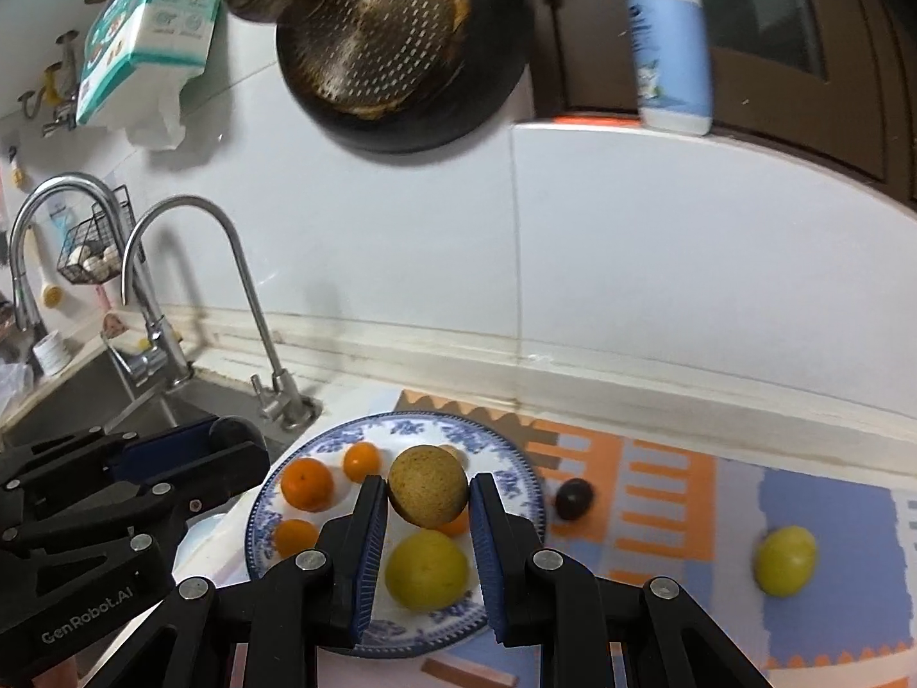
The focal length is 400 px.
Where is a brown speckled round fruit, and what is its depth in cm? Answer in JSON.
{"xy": [428, 485], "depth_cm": 11.4}
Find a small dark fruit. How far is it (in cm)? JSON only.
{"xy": [574, 497], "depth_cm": 24.7}
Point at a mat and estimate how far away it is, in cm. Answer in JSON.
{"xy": [646, 496], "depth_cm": 25.4}
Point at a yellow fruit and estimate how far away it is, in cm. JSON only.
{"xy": [428, 570], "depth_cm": 19.4}
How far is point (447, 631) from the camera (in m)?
0.188
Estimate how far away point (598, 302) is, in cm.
29.1
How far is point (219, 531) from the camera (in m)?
0.274
